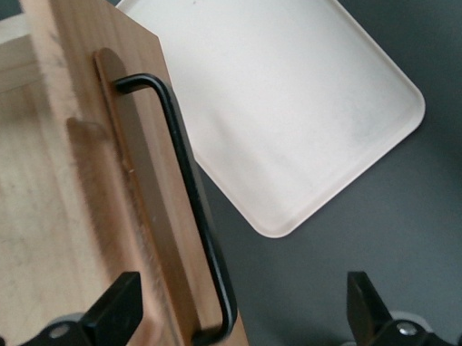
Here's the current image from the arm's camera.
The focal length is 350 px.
the handle @ (205, 338) along-axis offset from fingertips: 41mm.
the handle @ (205, 338) left-right offset from the jaws: Left by 24mm.
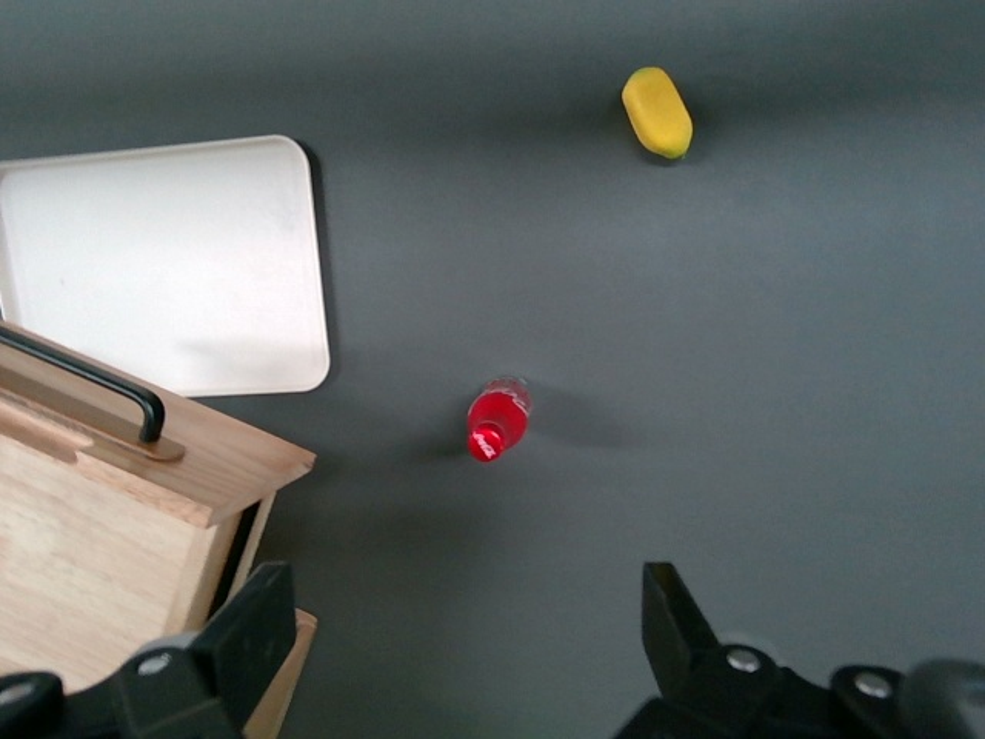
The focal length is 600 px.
the handle @ (80, 368) along-axis offset from fingertips: 234mm.
the handle @ (80, 368) left-right offset from the jaws: Left by 266mm.
